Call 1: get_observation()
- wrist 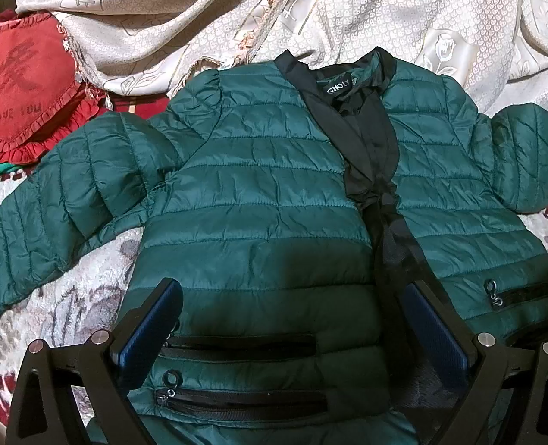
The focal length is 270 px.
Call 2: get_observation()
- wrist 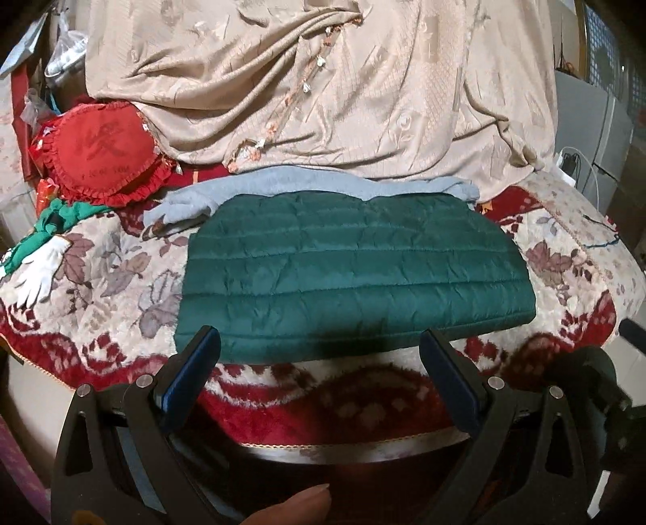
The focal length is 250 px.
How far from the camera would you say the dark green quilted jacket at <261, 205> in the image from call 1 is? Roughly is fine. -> 25 centimetres
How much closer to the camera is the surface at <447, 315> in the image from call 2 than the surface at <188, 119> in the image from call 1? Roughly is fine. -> 9 centimetres
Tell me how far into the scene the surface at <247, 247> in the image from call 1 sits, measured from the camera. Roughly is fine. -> 21 centimetres
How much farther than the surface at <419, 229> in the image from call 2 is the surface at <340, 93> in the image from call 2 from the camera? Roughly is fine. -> 21 centimetres
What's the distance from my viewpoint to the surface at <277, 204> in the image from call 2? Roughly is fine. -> 35 centimetres
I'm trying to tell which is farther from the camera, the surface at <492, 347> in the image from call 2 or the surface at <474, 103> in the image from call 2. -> the surface at <474, 103> in the image from call 2
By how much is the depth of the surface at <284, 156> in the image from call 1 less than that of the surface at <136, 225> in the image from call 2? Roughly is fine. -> 18 centimetres
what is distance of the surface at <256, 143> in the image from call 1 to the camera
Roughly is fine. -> 30 centimetres
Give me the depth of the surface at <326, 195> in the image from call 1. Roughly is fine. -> 26 centimetres
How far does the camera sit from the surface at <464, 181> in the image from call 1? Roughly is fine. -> 28 centimetres
